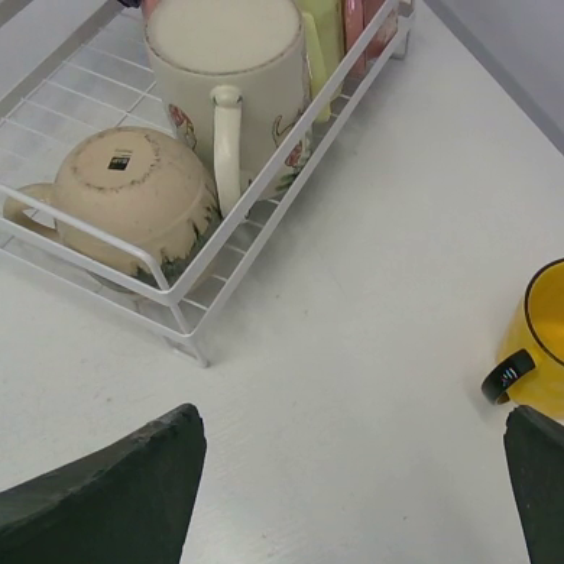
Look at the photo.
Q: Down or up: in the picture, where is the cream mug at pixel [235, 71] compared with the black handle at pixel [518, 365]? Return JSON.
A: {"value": "up"}
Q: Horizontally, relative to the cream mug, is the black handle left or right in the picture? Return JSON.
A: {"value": "right"}
